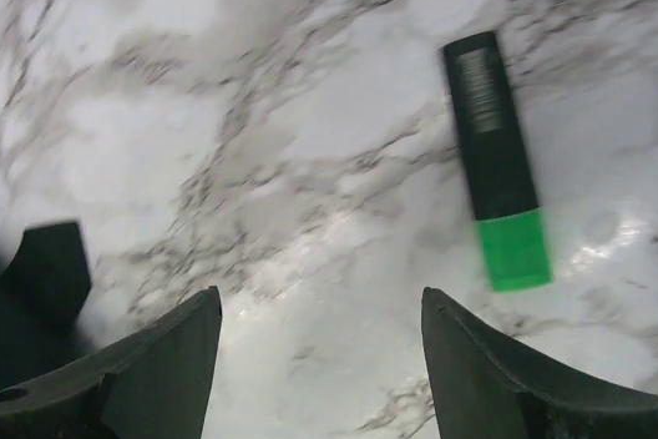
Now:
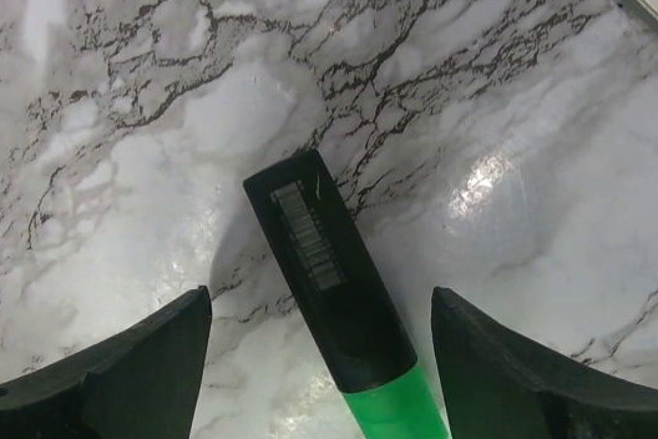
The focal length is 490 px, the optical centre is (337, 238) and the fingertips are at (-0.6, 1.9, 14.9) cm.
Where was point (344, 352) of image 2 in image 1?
[485, 186]
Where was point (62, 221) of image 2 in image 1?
[305, 68]
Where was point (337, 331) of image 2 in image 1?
[484, 166]
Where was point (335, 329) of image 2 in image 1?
[483, 165]
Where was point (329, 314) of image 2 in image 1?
[482, 152]
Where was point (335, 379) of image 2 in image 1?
[474, 209]
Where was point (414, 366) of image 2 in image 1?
[536, 211]
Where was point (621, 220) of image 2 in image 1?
out of view
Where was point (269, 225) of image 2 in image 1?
[452, 81]
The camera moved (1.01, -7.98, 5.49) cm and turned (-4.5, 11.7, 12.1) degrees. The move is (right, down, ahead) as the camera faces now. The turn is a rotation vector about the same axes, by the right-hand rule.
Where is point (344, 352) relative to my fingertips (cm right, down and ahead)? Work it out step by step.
Same point in image 1: (485, 186)
Lens distortion: small
Corrected for the turn = (485, 186) rotated by (4.5, -11.7, -12.1) degrees = (365, 131)
Disparity in y = 131 - 352 = -221 px
Pixels from centre = 131 - 238 = -107 px
Depth = (focal length × move down - pixels from centre × move ahead) / disparity = (490 × (-7.98) - (-107) × 5.49) / (-221) = (-3910.2 - (-587.43)) / (-221) = -3322.77 / (-221) = 15.0 cm
Right of the camera = (x - centre x) × depth / focal length = (344 - 337) × 15.0 / 490 = 0.2 cm
Down from the camera = (y - centre y) × depth / focal length = (352 - 238) × 15.0 / 490 = 3.5 cm
From the fingertips = (right, down, depth) - fingertips = (0.2, 3.5, 15.0) - (-0.6, 1.9, 14.9) = (0.8, 1.6, 0.1) cm
Would the fingertips close on that exact spot? maybe
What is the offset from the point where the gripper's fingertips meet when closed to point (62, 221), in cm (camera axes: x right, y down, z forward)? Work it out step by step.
Same point in image 1: (305, 68)
Lens distortion: small
Corrected for the turn = (305, 68) rotated by (4.5, -11.7, -12.1) degrees = (157, 38)
Disparity in y = 38 - 221 = -183 px
Pixels from centre = 38 - 238 = -200 px
Depth = (focal length × move down - pixels from centre × move ahead) / disparity = (490 × (-7.98) - (-200) × 5.49) / (-183) = (-3910.2 - (-1098)) / (-183) = -2812.2 / (-183) = 15.4 cm
Right of the camera = (x - centre x) × depth / focal length = (62 - 337) × 15.4 / 490 = -8.6 cm
Down from the camera = (y - centre y) × depth / focal length = (221 - 238) × 15.4 / 490 = -0.5 cm
From the fingertips = (right, down, depth) - fingertips = (-8.6, -0.5, 15.4) - (-0.6, 1.9, 14.9) = (-8.0, -2.4, 0.5) cm
Would the fingertips close on that exact spot? no
